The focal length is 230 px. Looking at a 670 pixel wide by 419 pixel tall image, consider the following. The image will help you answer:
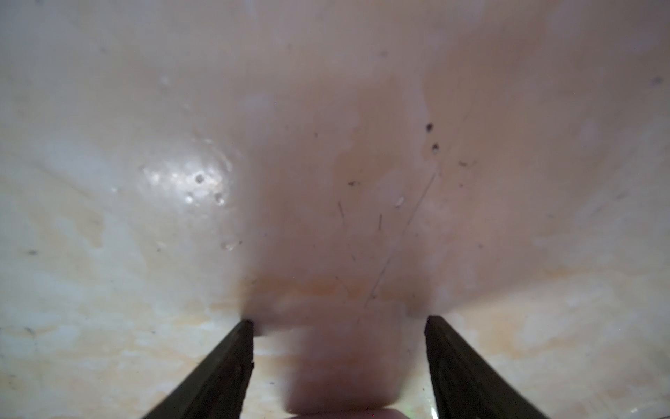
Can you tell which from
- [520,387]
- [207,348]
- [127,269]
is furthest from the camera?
[520,387]

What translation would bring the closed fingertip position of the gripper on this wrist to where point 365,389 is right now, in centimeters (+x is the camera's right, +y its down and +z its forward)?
(1.6, 4.8, 4.0)

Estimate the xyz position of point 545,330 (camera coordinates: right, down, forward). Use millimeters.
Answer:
(103, 57, 115)

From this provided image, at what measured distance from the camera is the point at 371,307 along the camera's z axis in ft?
0.309

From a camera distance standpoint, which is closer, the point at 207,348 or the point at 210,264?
the point at 210,264

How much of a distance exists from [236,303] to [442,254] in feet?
0.254

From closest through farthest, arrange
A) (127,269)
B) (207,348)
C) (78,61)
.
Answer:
(78,61) → (127,269) → (207,348)

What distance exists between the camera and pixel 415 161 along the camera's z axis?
6.3cm

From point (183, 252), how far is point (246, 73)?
5.5 centimetres

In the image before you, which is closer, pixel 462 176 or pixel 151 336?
pixel 462 176

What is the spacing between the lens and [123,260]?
7.4cm

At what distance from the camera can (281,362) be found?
0.112m

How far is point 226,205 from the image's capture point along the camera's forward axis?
0.218 ft

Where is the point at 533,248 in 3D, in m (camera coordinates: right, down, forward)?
(0.070, 0.014, 0.084)

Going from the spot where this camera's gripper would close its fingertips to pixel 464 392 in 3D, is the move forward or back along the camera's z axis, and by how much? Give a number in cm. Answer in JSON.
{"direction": "back", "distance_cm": 2.6}

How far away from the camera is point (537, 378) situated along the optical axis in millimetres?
146

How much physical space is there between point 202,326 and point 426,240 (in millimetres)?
93

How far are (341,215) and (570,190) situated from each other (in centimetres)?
7.0

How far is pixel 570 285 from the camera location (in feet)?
0.319

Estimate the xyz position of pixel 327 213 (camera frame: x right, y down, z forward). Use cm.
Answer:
(-0.3, 0.2, 7.0)

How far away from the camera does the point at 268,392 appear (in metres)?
0.129

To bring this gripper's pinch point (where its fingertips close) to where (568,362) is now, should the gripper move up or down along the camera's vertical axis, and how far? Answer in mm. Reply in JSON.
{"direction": "down", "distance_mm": 35}

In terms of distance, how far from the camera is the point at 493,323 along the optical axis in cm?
10.8

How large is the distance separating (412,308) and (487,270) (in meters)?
0.031

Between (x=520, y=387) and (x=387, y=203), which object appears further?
(x=520, y=387)

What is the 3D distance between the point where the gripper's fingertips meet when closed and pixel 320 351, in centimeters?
2.1

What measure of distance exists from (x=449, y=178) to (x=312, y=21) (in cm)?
5.0
